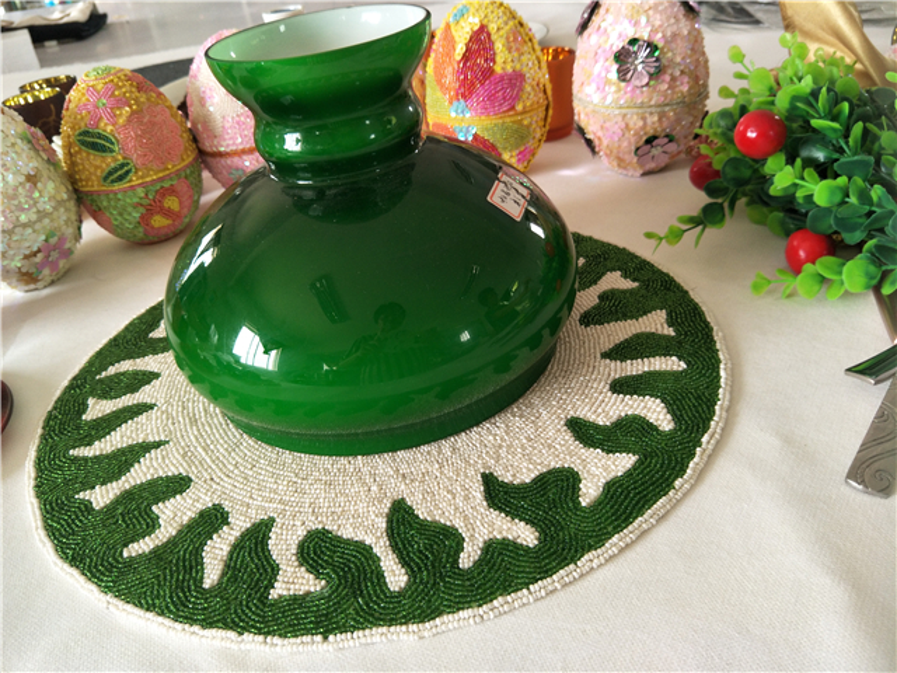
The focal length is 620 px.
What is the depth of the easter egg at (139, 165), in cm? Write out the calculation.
Edge pixels: (130, 70), (130, 242)
Physical span ≈ 14.1 cm
Span in the image = 242 − 70 = 172 px
Distance from the camera = focal length × physical span ÷ span in the image = 620 × 14.1 ÷ 172 = 50.8 cm
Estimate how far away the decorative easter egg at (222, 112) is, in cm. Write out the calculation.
Edge pixels: (205, 40), (232, 183)
Physical span ≈ 12.5 cm
Span in the image = √((232 − 205)² + (183 − 40)²) = 146 px
Distance from the camera = focal length × physical span ÷ span in the image = 620 × 12.5 ÷ 146 = 53.1 cm
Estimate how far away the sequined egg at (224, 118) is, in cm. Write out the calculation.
Edge pixels: (205, 40), (234, 182)
Physical span ≈ 12.4 cm
Span in the image = √((234 − 205)² + (182 − 40)²) = 145 px
Distance from the camera = focal length × physical span ÷ span in the image = 620 × 12.4 ÷ 145 = 53.0 cm
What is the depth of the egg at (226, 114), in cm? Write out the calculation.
Edge pixels: (205, 40), (234, 182)
Physical span ≈ 12.4 cm
Span in the image = √((234 − 205)² + (182 − 40)²) = 145 px
Distance from the camera = focal length × physical span ÷ span in the image = 620 × 12.4 ÷ 145 = 53.0 cm
